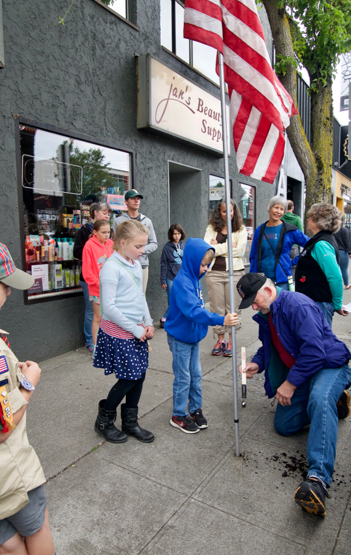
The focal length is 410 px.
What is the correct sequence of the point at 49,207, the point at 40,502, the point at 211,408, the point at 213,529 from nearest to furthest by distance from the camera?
the point at 40,502
the point at 213,529
the point at 211,408
the point at 49,207

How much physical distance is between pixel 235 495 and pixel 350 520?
24.9 inches

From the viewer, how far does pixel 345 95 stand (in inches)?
550

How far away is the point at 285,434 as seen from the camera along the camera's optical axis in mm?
3272

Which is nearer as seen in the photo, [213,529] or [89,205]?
[213,529]

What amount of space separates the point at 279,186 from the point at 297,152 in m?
6.89

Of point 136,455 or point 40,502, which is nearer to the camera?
point 40,502

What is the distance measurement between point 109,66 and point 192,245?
3.75 meters

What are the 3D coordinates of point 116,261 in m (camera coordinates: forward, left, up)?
(2.98, 0.43, 0.12)

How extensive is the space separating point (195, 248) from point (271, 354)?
1.03 m

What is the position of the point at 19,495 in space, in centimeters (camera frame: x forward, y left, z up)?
(148, 56, -78)

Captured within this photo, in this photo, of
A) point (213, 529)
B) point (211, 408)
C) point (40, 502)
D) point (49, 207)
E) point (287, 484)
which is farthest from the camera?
point (49, 207)

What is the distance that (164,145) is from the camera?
22.7 ft

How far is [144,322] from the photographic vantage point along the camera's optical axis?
10.5 ft

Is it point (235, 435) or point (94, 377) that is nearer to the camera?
point (235, 435)

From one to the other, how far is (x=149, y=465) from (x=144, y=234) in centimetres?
162

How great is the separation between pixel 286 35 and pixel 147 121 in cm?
220

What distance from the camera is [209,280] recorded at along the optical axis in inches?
210

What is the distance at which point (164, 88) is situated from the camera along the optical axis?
21.1 ft

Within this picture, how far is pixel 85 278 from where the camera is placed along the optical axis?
4870mm

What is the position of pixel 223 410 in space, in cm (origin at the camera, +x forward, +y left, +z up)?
(376, -43, -119)

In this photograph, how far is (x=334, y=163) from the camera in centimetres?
1996

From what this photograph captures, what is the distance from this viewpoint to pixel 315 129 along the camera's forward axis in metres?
6.09
